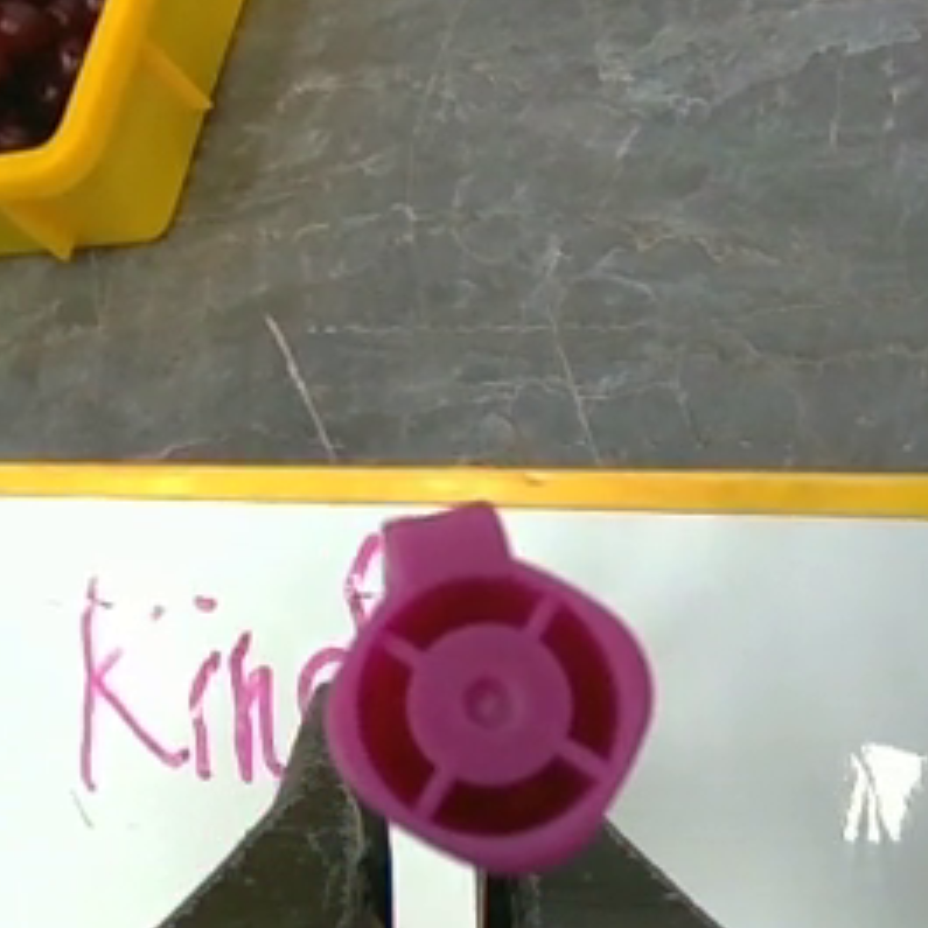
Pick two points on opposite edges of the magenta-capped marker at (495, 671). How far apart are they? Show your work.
Actual size ≈ 1.7 cm
Edges: (416, 832), (544, 575)
Size in the image = √((544 - 416)² + (832 - 575)²) = 287 px
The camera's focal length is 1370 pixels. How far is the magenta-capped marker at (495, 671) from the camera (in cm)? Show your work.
Distance from the camera = focal length × actual size / size in the image = 1370 × 1.7 / 287 = 8.1 cm
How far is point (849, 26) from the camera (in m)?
0.39
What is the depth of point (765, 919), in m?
0.20
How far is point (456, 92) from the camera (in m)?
0.45
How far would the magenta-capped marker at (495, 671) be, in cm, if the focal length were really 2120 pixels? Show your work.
Distance from the camera = focal length × actual size / size in the image = 2120 × 1.7 / 287 = 12.6 cm
